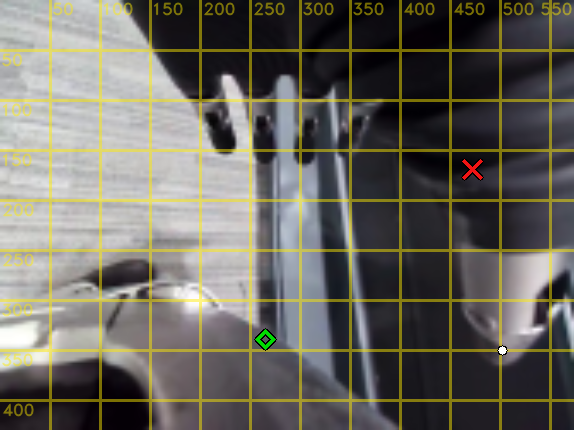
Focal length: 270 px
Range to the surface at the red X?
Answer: The surface at the red X is at a depth of 6.8 cm.
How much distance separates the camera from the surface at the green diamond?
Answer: The surface at the green diamond sits 10.8 cm from the camera.
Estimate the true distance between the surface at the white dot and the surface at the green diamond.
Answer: The distance of the surface at the white dot from the surface at the green diamond is about 9.4 cm.
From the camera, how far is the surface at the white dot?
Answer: The surface at the white dot lies at roughly 10.7 cm from the camera.
